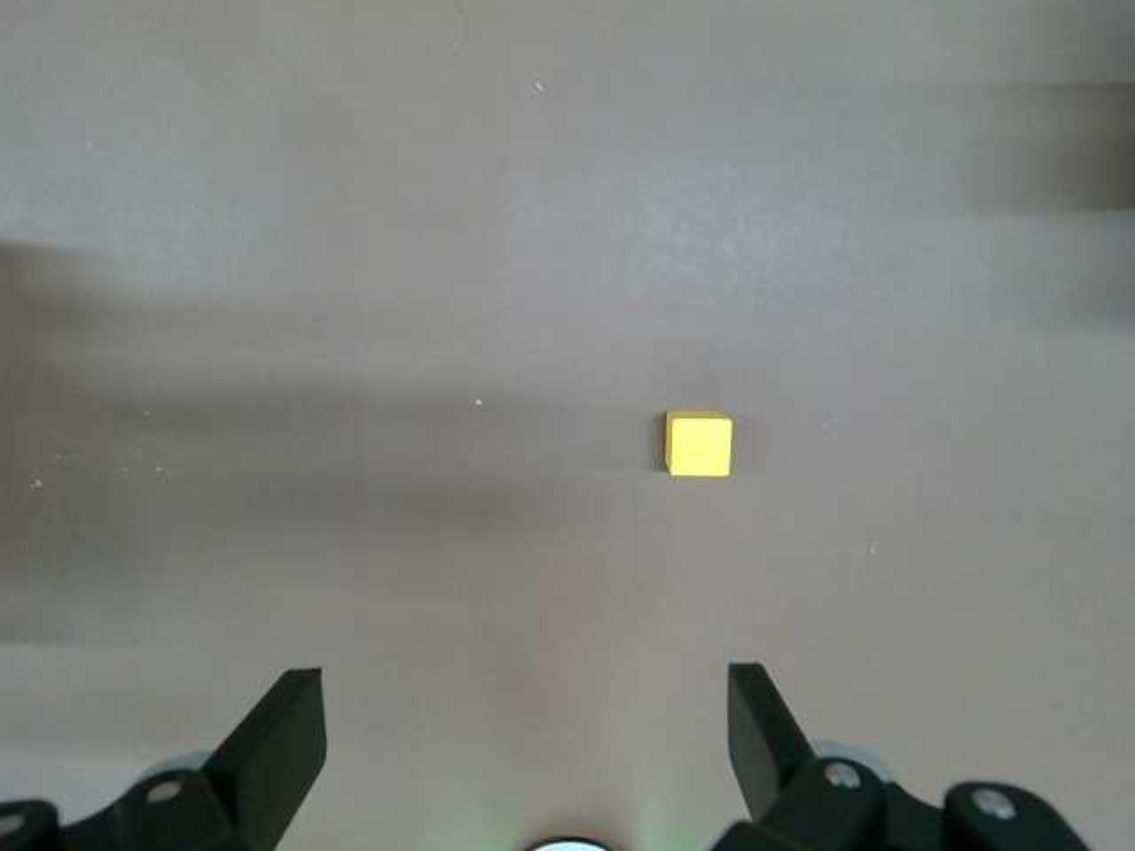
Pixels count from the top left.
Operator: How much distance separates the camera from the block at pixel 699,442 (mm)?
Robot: Approximately 574 mm.
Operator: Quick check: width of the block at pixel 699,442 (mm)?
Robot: Probably around 57 mm.
